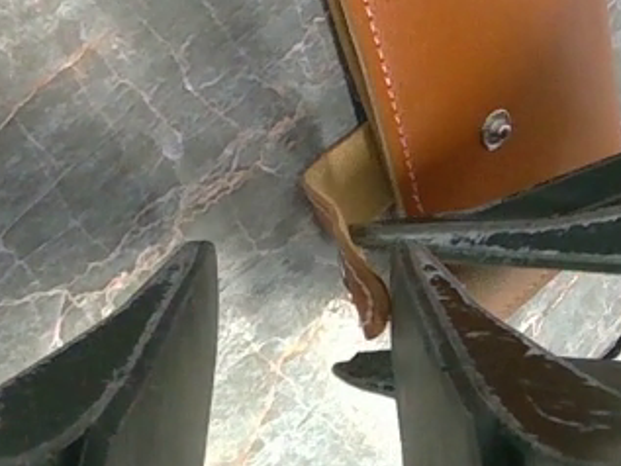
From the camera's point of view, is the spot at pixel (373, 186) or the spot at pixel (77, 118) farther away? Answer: spot at pixel (373, 186)
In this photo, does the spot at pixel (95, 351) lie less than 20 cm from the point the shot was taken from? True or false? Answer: True.
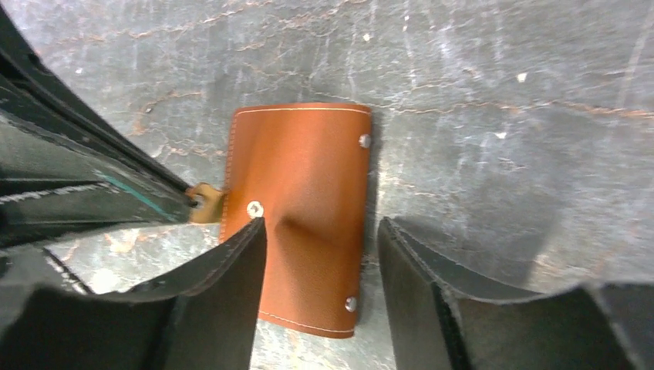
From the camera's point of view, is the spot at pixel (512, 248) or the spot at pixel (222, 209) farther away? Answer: spot at pixel (222, 209)
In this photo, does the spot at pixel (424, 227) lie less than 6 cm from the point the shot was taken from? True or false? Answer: False.
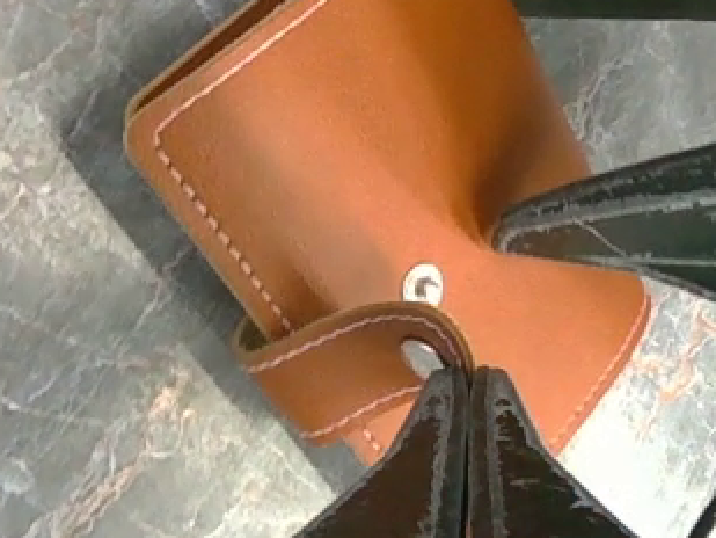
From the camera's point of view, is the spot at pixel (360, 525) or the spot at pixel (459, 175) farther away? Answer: spot at pixel (459, 175)
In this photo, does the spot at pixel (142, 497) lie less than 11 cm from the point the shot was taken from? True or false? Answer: False.
